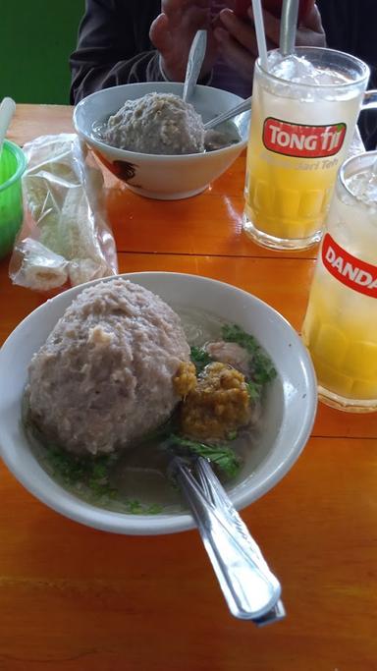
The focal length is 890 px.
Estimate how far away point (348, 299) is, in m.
0.548
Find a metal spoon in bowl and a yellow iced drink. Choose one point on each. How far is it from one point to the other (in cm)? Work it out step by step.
Metal spoon in bowl: pixel (229, 545), depth ~ 44.5 cm
Yellow iced drink: pixel (296, 148), depth ~ 64.2 cm
Difference across the image ~ 24.5 cm
Depth difference = 64.2 - 44.5 = 19.7 cm
Distance = sqrt(difference across the image**2 + depth difference**2) = sqrt(24.5**2 + 19.7**2) = 31.4 cm
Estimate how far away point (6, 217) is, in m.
0.652
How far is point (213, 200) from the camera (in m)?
0.748
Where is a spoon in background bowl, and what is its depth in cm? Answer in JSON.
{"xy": [194, 64], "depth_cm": 78.2}
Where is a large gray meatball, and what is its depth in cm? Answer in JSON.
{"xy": [106, 368], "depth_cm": 50.1}
